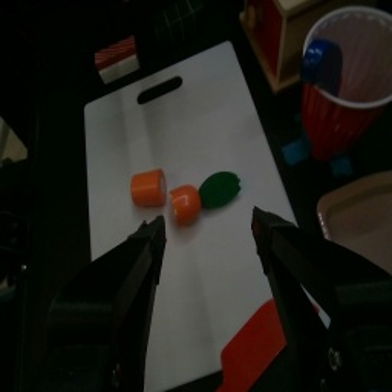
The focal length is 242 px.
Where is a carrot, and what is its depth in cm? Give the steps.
Location: (181, 195)
Edge pixels: (171, 208), (199, 202)
Span in pixels = √((199 − 171)² + (208 − 202)²) = 29 px
Physical span ≈ 3.7 cm
Depth = focal length × physical span / span in pixels = 242 × 3.7 / 29 = 30.9 cm
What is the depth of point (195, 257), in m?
0.31
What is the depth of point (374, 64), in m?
0.27
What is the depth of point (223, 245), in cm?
30.8
